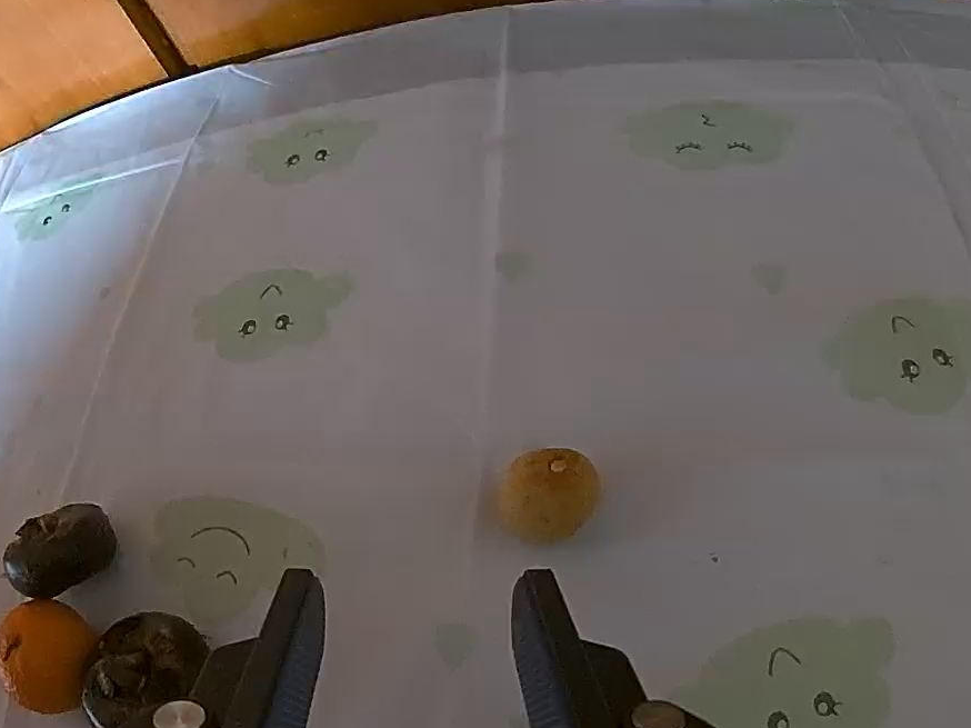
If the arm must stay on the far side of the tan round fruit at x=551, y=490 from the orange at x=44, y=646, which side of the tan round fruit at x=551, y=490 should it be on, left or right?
right

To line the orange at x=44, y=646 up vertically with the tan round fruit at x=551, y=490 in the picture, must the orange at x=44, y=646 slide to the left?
no

